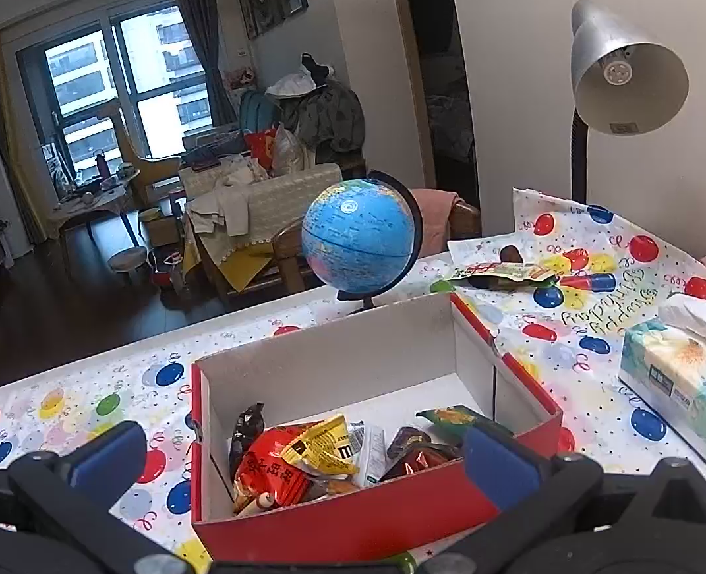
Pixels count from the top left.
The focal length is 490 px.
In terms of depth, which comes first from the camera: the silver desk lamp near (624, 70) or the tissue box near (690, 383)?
The tissue box
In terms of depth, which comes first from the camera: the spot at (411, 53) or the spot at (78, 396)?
The spot at (78, 396)
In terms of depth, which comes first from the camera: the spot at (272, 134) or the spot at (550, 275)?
The spot at (550, 275)
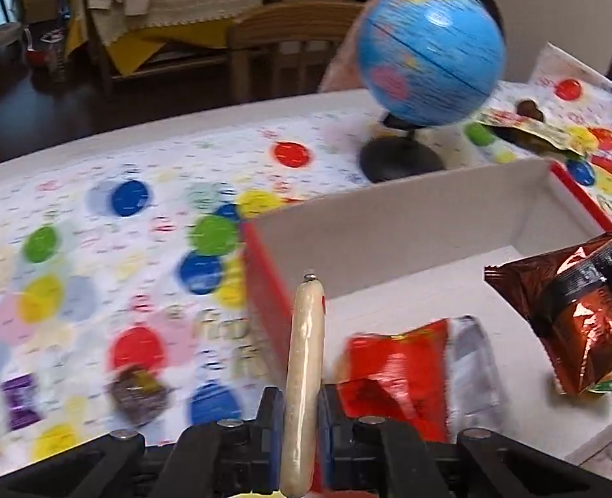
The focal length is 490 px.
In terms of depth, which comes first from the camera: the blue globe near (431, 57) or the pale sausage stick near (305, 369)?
The pale sausage stick
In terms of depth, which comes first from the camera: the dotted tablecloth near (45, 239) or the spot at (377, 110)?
The dotted tablecloth near (45, 239)
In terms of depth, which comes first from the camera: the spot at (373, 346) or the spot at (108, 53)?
The spot at (373, 346)
